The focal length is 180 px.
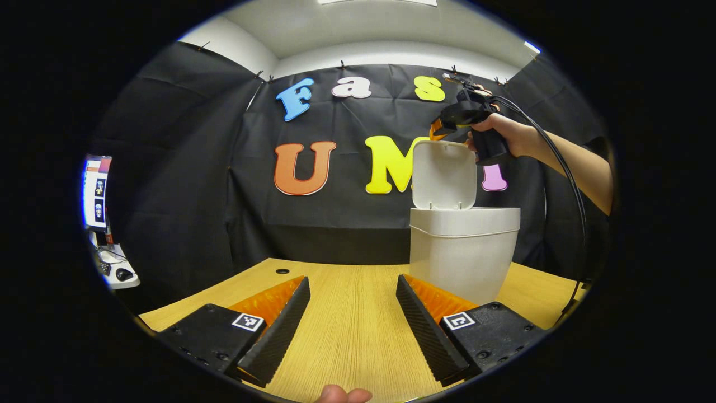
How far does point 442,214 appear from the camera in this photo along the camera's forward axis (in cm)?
22.7

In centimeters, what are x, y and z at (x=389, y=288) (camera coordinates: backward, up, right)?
(-46.9, -28.0, 10.2)

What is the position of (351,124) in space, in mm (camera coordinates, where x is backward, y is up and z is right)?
(-764, 429, -16)

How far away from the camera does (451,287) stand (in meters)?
0.228

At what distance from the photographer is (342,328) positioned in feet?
0.910

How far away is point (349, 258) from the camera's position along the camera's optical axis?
0.700 metres

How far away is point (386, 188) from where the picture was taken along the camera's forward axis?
28.78 inches

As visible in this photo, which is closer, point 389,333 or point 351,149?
point 389,333

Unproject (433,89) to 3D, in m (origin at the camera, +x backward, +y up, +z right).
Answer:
(-0.750, 0.751, 0.453)

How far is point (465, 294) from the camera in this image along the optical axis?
227 millimetres

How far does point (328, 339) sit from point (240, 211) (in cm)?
72.3

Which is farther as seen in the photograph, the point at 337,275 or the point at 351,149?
the point at 351,149

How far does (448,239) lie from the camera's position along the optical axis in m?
0.222

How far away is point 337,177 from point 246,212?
0.459 m

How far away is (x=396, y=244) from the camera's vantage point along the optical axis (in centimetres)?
69.1

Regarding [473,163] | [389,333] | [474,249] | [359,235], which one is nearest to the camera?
[474,249]

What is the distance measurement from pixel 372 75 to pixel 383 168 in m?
0.679

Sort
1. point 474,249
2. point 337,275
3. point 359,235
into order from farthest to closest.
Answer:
point 359,235, point 337,275, point 474,249

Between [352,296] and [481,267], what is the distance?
1.096 ft

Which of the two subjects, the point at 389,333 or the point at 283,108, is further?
the point at 283,108

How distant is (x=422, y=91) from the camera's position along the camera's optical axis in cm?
75.2

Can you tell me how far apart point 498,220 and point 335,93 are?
3.113 ft

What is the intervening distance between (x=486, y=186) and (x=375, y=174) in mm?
526
